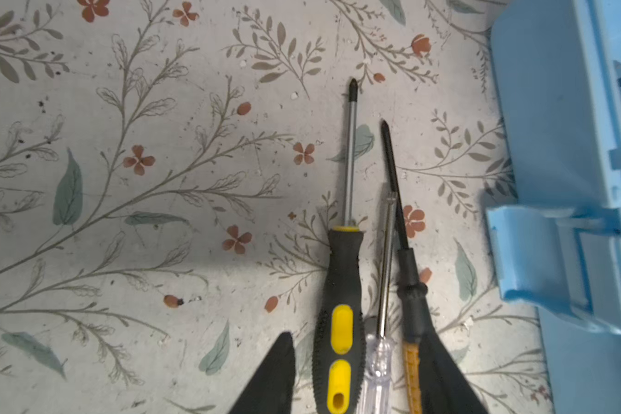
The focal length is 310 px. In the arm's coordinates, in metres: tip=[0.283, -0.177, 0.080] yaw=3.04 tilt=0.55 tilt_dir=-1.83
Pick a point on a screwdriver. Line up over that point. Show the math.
Screwdriver: pixel (338, 351)
Where the gripper would land: (341, 296)
Error right in the picture: about -0.002 m
Error up in the picture: about -0.022 m
Picture right, in the arm's axes = (cos(yaw), sin(yaw)) = (cos(3.04), sin(3.04)) = (-0.995, 0.101)
Picture up, in the arm's axes = (-sin(yaw), cos(yaw)) = (-0.101, -0.995)
Move = error right * picture right + error up * picture up = -0.002 * (-0.995, 0.101) + (-0.022) * (-0.101, -0.995) = (0.004, 0.022) m
Target = tip + move = (0.283, -0.177) + (0.004, 0.022) = (0.287, -0.155) m
Distance to move = sqrt(0.004^2 + 0.022^2) = 0.022 m
Lined up before the move (within 0.02 m)? 0.022 >= 0.02, so no
